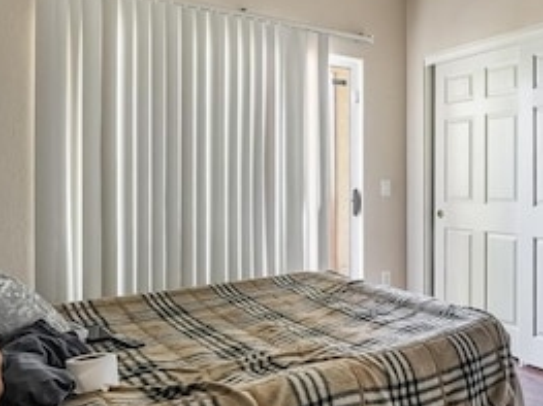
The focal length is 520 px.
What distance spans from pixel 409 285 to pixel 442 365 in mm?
2331

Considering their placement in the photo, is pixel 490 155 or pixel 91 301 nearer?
pixel 91 301

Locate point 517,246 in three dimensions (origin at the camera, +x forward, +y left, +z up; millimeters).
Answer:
(3113, -1586, -287)

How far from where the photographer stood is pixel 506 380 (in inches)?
73.7

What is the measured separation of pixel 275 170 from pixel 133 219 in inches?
34.2

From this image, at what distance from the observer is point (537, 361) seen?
2.98 m

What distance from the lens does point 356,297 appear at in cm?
260

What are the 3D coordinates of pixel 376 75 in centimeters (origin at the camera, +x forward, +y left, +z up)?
(387, -82, 97)

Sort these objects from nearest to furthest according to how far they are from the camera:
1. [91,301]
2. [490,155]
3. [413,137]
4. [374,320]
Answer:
1. [374,320]
2. [91,301]
3. [490,155]
4. [413,137]

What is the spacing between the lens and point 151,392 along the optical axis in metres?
1.66

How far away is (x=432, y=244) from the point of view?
387 centimetres

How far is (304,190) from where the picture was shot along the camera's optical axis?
360 cm

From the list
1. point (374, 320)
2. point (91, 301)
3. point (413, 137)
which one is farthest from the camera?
point (413, 137)

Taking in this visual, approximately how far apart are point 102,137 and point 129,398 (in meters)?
1.83

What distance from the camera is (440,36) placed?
3.62m

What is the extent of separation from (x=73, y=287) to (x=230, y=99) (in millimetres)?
1315

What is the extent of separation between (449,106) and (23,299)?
280 centimetres

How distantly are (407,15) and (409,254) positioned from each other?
6.21 ft

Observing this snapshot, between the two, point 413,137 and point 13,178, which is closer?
point 13,178

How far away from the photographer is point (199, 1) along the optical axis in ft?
10.9

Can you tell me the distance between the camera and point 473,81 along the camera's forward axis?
3.42 meters

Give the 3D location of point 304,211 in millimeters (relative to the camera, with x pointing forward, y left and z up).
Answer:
(3611, -264, -50)

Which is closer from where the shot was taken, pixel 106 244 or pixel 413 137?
pixel 106 244
